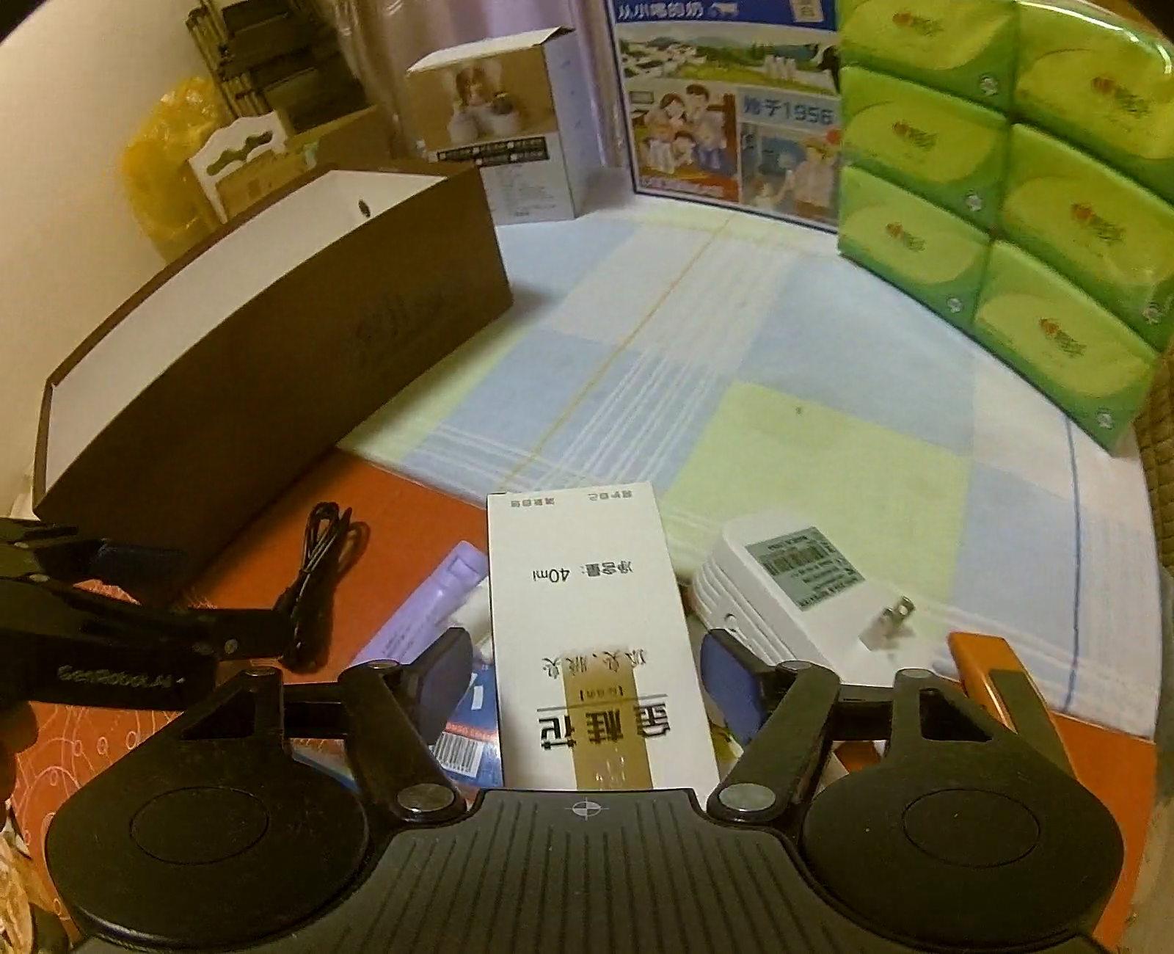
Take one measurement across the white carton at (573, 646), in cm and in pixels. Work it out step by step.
Physical size ~ 5.7 cm
Opposite edges: (494, 652), (689, 638)
Size in pixels = sqrt((689 - 494)**2 + (652 - 638)**2) = 196 px
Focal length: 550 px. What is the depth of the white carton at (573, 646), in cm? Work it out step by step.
Distance = focal length * physical size / size in pixels = 550 * 5.7 / 196 = 16.0 cm
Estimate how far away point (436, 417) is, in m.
0.330
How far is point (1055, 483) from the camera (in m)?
0.227
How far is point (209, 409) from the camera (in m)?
0.247
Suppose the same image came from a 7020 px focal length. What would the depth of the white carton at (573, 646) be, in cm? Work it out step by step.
Distance = focal length * physical size / size in pixels = 7020 * 5.7 / 196 = 204.2 cm
